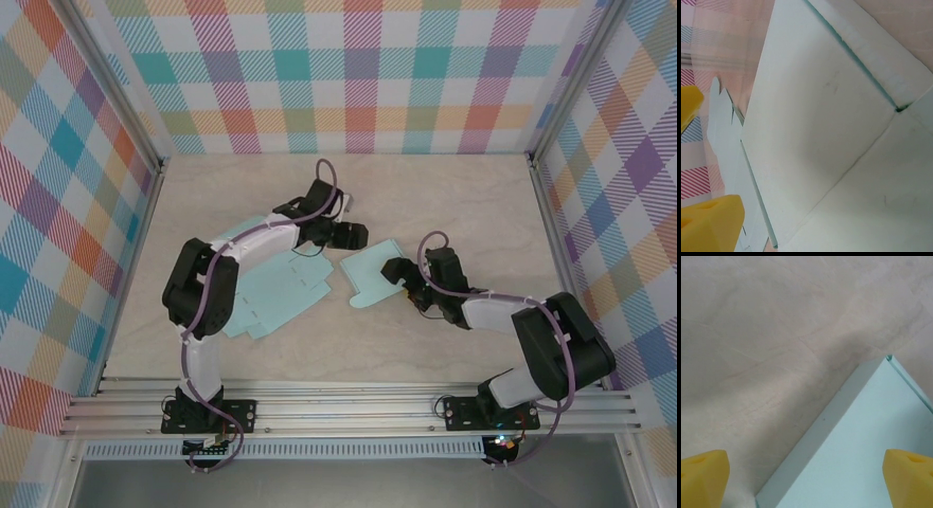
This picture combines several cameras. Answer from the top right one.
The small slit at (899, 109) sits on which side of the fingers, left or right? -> right
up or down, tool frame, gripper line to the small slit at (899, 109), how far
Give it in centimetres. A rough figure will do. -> up: 4
